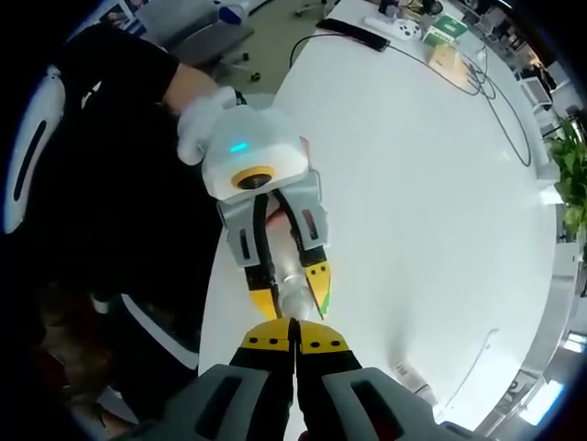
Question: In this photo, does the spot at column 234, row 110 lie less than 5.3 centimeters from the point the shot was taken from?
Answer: No

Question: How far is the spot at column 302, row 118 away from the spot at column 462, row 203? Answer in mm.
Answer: 294 millimeters

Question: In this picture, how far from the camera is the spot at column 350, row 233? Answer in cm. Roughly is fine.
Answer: That's 24 centimeters.

